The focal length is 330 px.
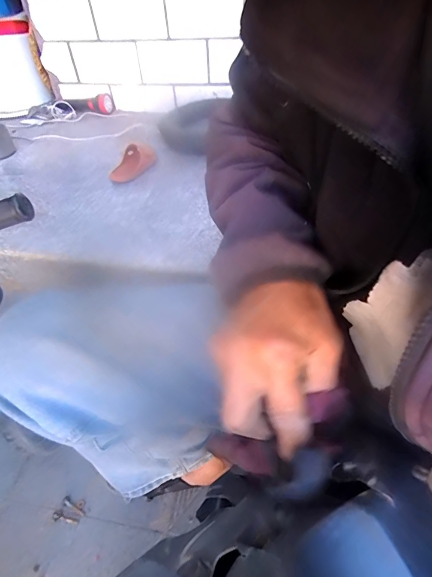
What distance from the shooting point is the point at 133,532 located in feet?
1.821

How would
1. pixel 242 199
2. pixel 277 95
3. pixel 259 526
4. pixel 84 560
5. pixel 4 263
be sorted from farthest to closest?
pixel 4 263 → pixel 84 560 → pixel 242 199 → pixel 277 95 → pixel 259 526

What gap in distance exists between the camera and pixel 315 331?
0.212m

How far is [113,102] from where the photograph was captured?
58.91 inches

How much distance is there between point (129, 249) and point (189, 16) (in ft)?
3.212

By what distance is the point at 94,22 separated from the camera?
125.9 cm

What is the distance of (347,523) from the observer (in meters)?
0.159

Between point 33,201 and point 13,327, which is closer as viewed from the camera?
point 13,327

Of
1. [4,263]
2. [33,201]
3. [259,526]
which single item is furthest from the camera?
[33,201]

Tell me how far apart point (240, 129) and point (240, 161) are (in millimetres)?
35

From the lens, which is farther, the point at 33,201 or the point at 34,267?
the point at 33,201

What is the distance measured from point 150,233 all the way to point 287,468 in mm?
766

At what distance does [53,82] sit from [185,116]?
67.1 cm

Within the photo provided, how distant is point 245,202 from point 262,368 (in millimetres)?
142

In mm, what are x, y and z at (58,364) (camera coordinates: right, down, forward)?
(-138, 66, 286)

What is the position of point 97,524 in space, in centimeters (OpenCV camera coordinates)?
(-20.2, 40.4, 56.2)

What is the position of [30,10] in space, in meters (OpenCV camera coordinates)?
(-0.678, -1.012, 1.200)

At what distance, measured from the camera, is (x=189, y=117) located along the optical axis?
1.327 metres

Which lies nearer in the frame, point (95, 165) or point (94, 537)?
point (94, 537)

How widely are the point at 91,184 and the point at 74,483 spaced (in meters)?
0.873

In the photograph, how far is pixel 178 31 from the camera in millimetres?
1253

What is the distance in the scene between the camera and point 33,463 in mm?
621

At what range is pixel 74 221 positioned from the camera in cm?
93.2
